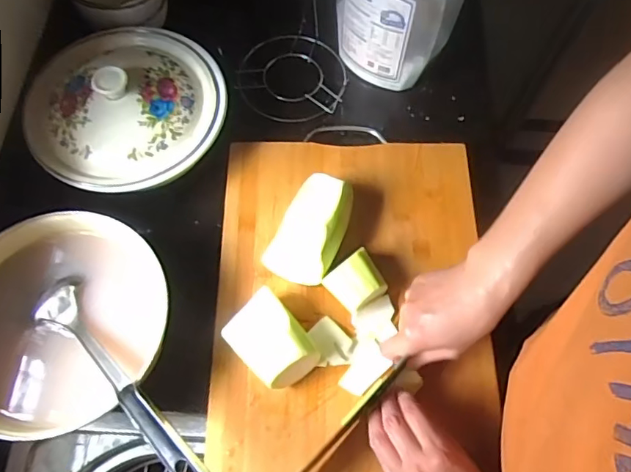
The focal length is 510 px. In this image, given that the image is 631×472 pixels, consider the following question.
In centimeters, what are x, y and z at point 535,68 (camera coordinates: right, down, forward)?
(58.8, -44.9, 137.4)

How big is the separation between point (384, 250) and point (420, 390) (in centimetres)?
15.5

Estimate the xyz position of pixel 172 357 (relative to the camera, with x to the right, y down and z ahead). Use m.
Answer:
(-0.154, 0.131, 0.552)

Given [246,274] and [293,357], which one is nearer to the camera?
[293,357]

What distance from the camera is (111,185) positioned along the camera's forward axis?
21.18 inches

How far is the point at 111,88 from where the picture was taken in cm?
53.7

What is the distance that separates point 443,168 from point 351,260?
0.19 m

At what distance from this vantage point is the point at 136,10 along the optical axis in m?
0.62

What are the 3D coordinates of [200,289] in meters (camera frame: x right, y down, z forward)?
(-0.134, 0.063, 0.597)

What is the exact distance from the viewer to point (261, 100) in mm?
673

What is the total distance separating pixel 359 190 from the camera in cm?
59.9

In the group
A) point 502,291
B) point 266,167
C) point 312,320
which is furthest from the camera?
point 266,167

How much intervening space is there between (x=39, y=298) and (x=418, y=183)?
0.42 m

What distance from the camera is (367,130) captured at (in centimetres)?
65.3

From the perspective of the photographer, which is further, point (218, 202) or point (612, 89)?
point (218, 202)

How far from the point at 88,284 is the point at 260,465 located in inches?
9.32

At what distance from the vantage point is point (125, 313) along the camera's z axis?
472mm

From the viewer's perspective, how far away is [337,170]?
24.32 inches

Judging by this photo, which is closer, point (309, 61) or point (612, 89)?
point (612, 89)

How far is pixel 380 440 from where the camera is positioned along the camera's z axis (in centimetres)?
43.6

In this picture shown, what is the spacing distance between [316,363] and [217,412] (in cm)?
10.8

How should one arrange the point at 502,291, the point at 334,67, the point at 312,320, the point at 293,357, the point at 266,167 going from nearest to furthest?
the point at 502,291
the point at 293,357
the point at 312,320
the point at 266,167
the point at 334,67

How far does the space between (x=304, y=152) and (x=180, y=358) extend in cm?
27.6
